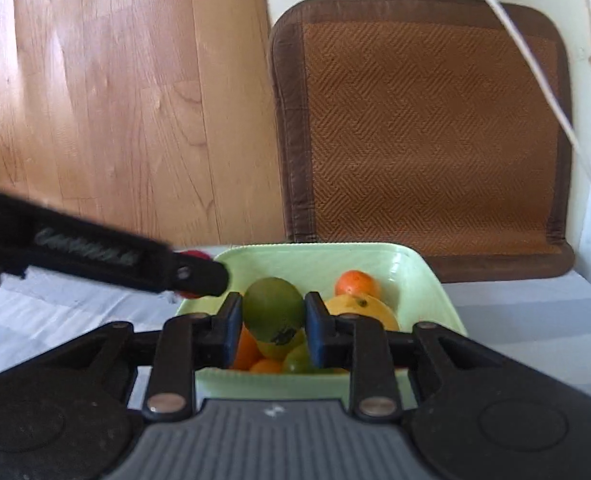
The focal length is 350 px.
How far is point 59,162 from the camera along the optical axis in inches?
17.92

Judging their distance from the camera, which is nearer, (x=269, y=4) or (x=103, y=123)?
(x=269, y=4)

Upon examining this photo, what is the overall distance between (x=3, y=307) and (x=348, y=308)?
1.206 ft

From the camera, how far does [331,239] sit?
43.5 cm

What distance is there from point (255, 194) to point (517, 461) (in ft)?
1.38

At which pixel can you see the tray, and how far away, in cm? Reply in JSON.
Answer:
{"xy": [439, 292], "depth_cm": 22.6}

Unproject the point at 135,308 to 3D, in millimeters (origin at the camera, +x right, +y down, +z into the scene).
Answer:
(-154, 69, 320)

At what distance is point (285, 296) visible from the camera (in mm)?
143

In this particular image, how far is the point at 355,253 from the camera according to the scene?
1.024 feet

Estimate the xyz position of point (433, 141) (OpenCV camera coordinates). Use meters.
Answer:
(0.158, -0.109, 0.375)

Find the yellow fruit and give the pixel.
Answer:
(364, 310)

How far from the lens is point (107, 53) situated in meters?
0.39

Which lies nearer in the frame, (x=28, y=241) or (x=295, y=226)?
(x=28, y=241)

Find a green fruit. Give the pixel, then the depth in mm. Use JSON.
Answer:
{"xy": [274, 309], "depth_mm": 140}

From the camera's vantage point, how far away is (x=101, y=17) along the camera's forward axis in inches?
14.43

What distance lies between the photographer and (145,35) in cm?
37.4

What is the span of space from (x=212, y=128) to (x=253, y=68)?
0.294 feet

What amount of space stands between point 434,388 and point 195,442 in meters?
0.05

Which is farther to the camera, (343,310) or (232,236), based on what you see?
(232,236)

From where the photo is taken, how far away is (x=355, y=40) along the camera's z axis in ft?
1.09
